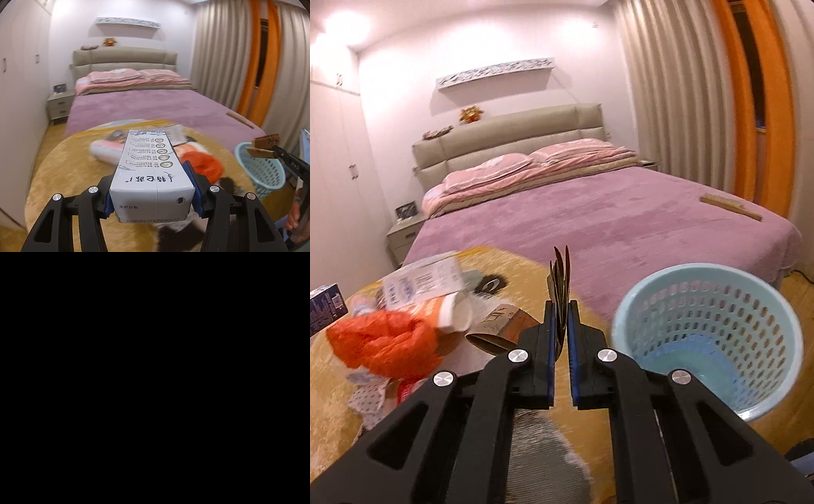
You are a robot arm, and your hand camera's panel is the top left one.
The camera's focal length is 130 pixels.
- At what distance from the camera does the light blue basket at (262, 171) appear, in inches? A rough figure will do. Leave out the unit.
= 17
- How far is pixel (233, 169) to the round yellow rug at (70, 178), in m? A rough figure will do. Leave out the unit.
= 0.42
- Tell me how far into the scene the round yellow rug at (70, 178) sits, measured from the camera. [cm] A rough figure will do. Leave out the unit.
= 23
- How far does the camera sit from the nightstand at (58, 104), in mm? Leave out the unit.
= 1594
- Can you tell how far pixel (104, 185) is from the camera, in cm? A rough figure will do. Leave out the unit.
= 8
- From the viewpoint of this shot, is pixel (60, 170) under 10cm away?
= no
